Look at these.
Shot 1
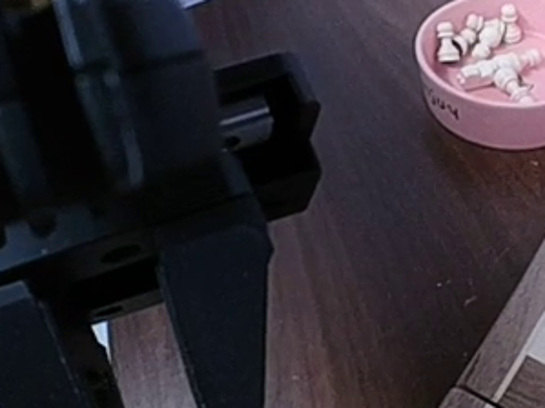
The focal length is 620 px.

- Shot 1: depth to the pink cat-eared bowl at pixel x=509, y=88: 0.381 metres
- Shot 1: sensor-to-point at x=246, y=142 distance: 0.125 metres
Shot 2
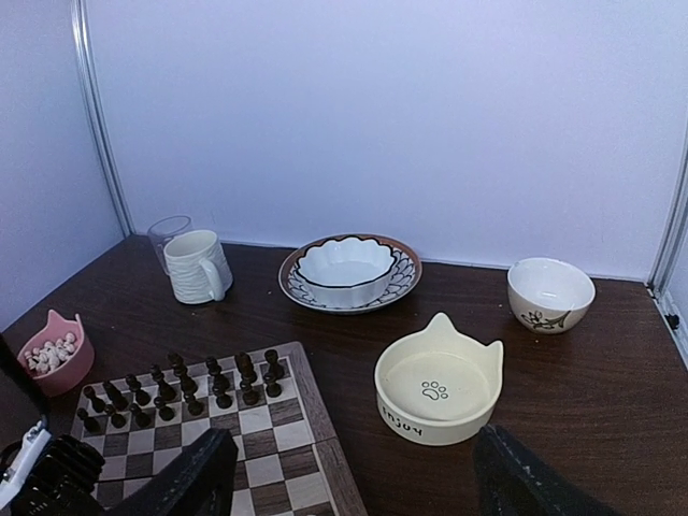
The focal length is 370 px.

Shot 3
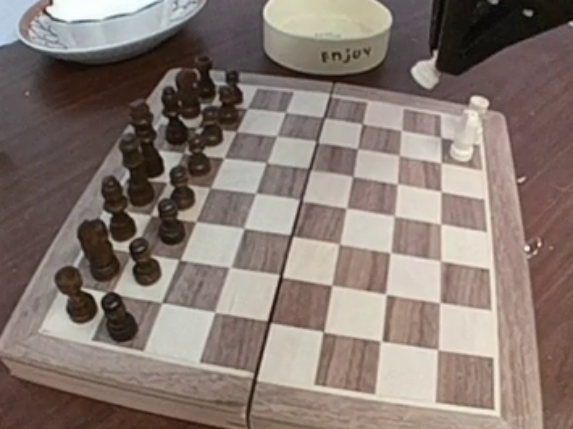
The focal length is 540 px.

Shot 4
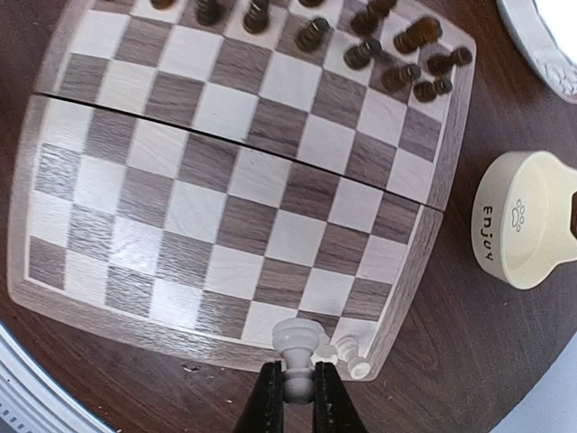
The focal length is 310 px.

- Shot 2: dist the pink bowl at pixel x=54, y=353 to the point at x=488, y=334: 0.600 metres
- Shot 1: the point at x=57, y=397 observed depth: 0.100 metres
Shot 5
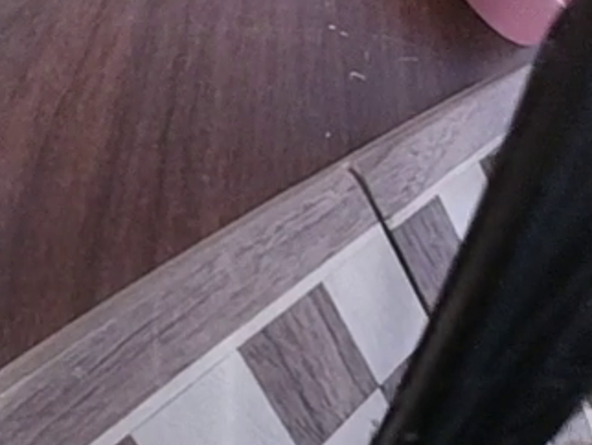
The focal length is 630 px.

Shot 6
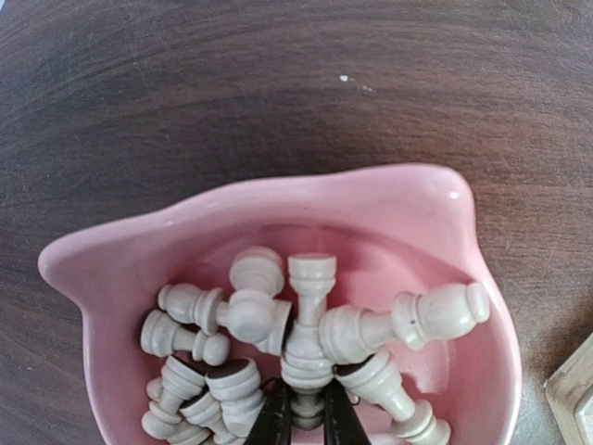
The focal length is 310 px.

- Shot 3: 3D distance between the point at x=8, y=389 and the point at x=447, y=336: 0.245 metres
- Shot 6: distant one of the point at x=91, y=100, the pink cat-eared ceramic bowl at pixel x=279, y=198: The point at x=91, y=100
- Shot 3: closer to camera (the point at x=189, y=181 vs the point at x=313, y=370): The point at x=313, y=370
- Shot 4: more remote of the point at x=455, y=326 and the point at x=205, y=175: The point at x=455, y=326
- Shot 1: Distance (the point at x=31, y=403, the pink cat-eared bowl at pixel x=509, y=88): 0.361 metres
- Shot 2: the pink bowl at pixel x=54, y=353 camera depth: 0.389 metres
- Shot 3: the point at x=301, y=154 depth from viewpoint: 0.373 metres
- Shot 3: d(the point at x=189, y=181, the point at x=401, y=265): 0.146 metres
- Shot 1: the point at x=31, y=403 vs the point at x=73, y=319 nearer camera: The point at x=31, y=403
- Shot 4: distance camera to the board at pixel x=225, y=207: 0.170 metres
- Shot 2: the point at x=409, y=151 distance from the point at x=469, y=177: 0.103 metres
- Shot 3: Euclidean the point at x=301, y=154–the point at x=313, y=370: 0.165 metres
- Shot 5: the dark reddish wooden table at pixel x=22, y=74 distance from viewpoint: 0.140 metres
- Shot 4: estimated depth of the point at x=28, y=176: 0.140 metres
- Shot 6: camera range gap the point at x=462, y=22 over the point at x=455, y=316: 0.038 metres
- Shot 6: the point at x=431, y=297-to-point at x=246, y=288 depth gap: 0.022 metres
